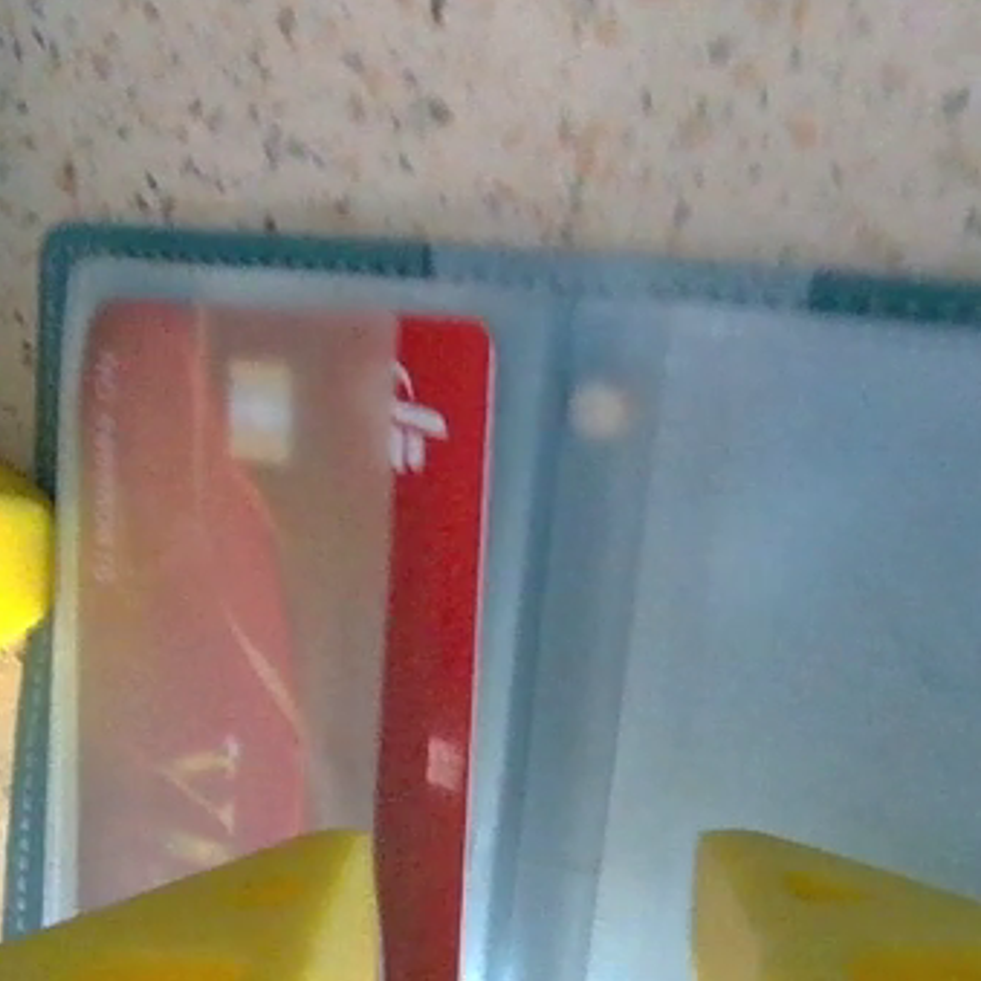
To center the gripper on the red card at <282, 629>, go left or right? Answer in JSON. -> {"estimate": "left"}
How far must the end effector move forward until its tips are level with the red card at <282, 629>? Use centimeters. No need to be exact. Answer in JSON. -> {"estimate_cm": 4}
